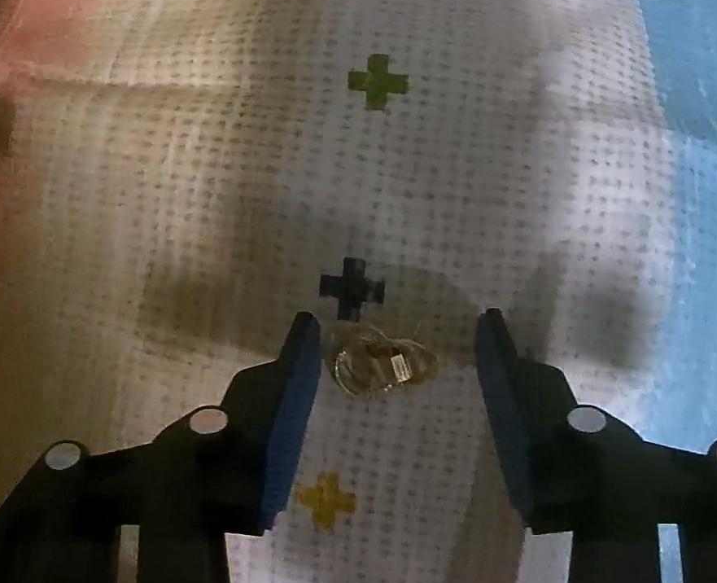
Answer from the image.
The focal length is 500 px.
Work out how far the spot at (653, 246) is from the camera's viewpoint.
4.6 inches

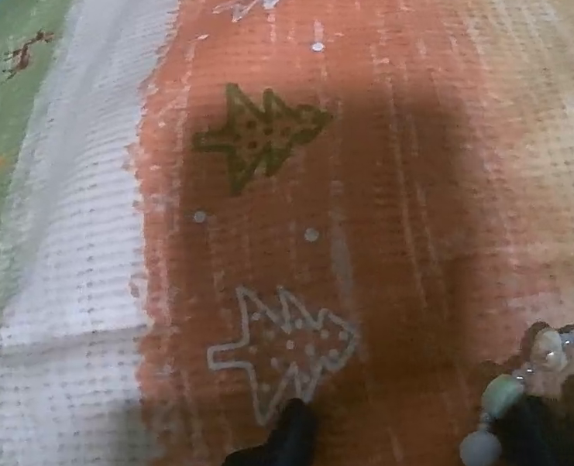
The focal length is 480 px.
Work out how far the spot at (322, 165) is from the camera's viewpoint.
5.3 inches

